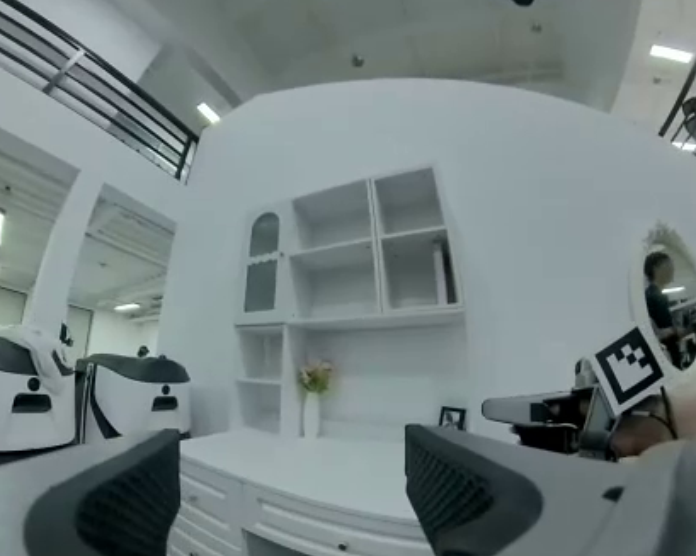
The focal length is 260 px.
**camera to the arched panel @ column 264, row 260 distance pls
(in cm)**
118.8 centimeters

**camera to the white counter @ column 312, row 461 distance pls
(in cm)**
70.4 centimeters

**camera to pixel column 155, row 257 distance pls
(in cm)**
300.5 centimeters

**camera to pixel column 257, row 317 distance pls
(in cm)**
109.6 centimeters

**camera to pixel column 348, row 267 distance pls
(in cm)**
131.6 centimeters

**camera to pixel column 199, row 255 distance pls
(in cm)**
178.4 centimeters

